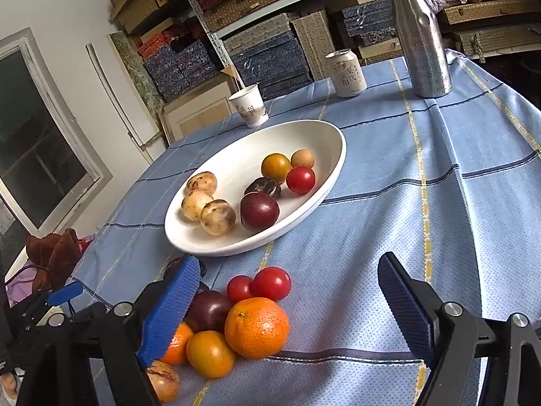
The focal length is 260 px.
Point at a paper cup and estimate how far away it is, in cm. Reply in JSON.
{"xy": [246, 100], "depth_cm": 54.5}
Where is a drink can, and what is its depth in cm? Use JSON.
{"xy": [346, 73], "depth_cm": 45.6}
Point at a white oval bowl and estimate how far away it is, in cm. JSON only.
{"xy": [235, 166], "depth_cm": 41.8}
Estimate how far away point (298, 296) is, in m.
0.20
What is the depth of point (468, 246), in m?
0.15
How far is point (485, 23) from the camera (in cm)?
80.5
